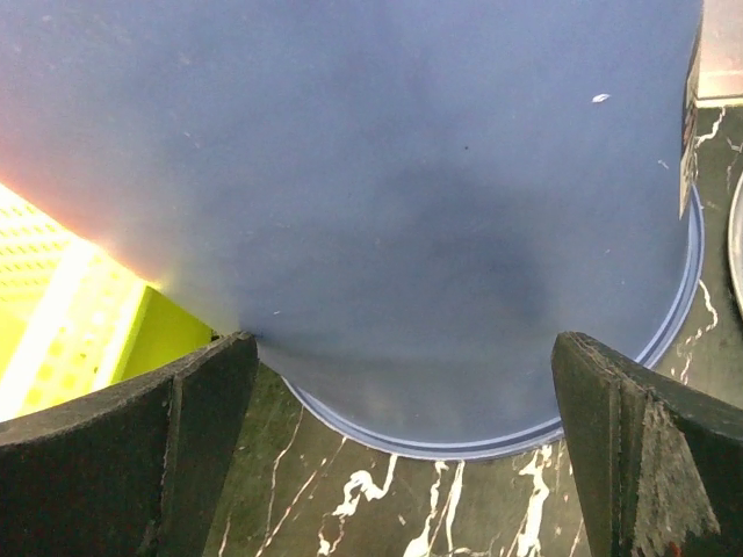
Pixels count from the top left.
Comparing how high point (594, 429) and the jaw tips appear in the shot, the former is lower.
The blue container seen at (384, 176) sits 2.6 inches from the gripper's fingertips.
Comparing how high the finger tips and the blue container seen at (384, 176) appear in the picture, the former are lower.
